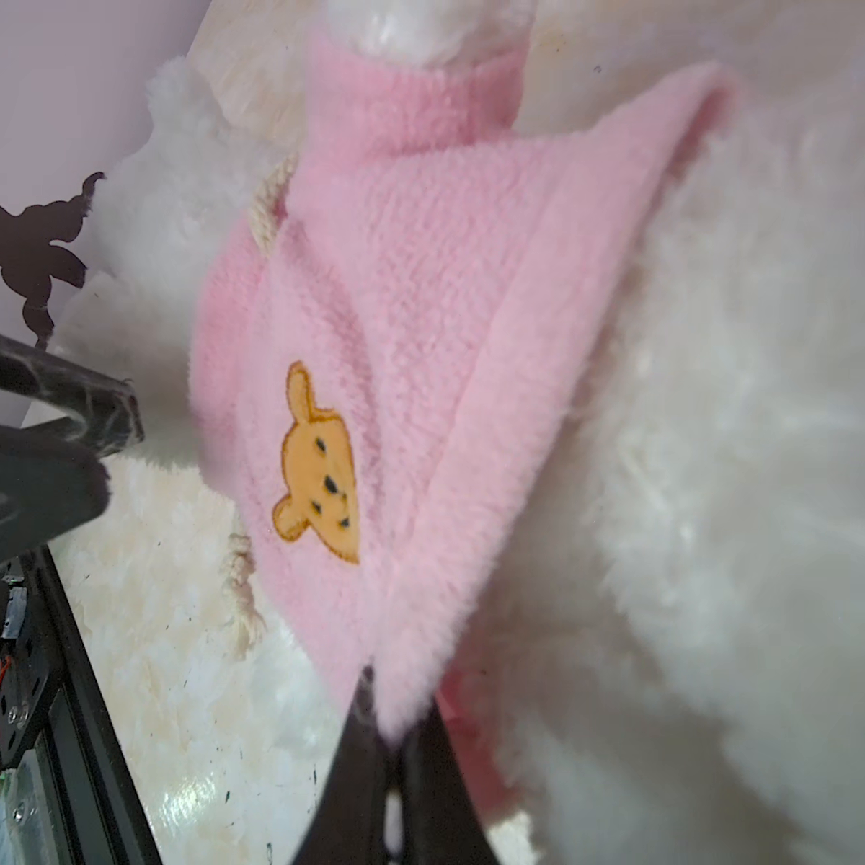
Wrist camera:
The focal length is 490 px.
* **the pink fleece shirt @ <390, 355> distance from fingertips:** 6.1 cm.
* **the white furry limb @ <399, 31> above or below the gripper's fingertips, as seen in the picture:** Above.
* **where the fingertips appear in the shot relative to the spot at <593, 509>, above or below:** Below.
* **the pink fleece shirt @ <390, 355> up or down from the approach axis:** Up.
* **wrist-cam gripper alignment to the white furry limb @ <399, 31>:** Right: 0.3 cm, up: 10.4 cm.
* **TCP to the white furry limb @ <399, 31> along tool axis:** 3.7 cm.
